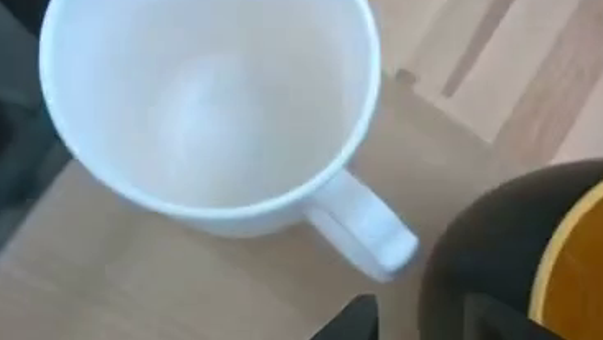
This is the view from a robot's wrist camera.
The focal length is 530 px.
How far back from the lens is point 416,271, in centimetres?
I'd say 23.4 cm.
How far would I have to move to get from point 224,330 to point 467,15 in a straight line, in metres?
Best guess: 0.316 m.
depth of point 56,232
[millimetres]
Looks like 236 mm.
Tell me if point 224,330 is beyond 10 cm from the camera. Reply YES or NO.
YES
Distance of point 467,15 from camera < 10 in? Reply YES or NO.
NO
